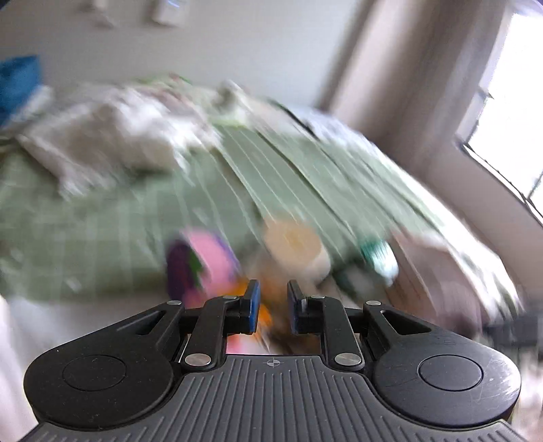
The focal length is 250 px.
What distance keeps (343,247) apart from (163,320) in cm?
40.4

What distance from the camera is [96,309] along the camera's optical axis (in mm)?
206

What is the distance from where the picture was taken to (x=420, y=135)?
165.5cm

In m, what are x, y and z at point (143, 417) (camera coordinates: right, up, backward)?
(-0.028, -0.042, -0.037)

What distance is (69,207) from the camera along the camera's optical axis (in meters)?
0.282

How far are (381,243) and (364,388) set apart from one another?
0.336m

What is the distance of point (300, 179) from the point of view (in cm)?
58.9

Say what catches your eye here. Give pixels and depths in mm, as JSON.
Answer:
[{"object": "green-topped container", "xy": [378, 256], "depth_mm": 328}, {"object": "bed", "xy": [102, 217], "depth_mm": 295}]

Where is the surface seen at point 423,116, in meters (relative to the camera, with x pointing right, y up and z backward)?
(1.188, 0.841, -1.601)

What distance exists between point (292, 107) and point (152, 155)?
1.122m

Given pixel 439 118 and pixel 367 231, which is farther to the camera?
pixel 439 118

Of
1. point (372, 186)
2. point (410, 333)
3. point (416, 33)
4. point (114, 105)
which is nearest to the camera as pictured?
point (410, 333)

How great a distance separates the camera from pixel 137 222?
0.316m

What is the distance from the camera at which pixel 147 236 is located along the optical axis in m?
0.307

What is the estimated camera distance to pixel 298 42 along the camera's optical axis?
1.225 m

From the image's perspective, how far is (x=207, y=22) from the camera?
967mm

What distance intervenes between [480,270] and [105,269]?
0.889 meters
